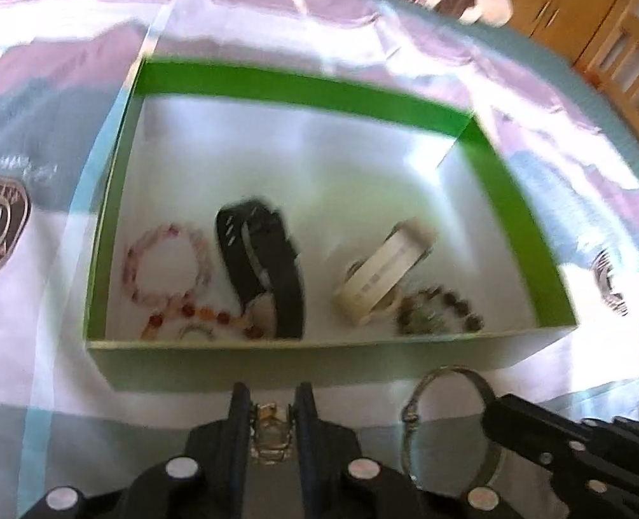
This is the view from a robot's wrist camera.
- distance from camera to the surface at [337, 506] (millimetres): 68
- distance from camera to the surface at [247, 116] (millimetres): 287
- distance from camera to the surface at [67, 374] (millimetres): 169
